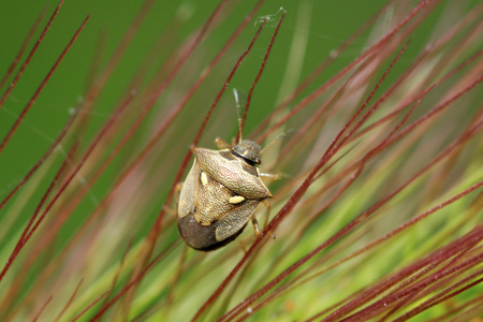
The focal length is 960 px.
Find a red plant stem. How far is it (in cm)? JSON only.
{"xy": [194, 142], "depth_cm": 4.3}
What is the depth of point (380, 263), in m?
0.048
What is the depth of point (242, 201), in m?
0.050
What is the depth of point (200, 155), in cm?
5.2
